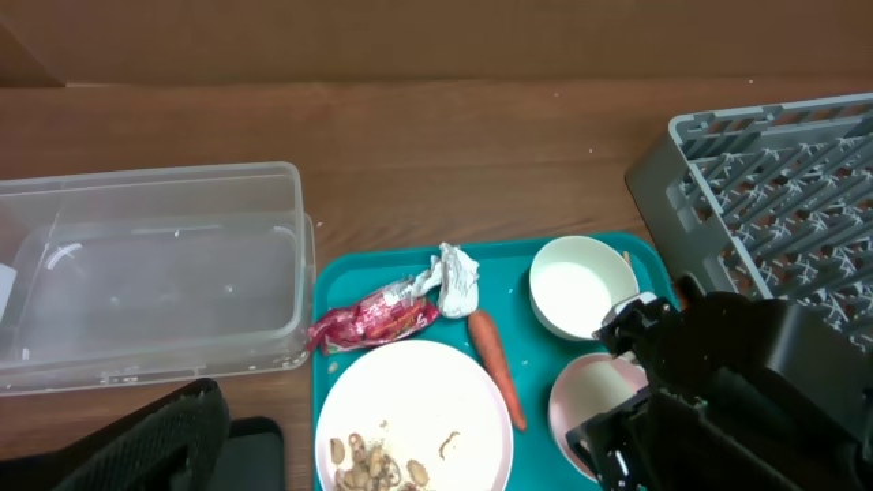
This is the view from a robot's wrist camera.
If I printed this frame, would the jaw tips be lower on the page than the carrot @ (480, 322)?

Yes.

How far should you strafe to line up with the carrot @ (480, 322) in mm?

Right 45 millimetres.

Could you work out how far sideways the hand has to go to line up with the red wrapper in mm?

Left 76 millimetres.

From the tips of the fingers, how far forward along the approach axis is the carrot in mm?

Approximately 316 millimetres.

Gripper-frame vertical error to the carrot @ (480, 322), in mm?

Down 206 millimetres.

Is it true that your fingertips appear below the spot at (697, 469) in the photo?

No.

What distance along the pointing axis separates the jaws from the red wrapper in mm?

Approximately 309 millimetres.

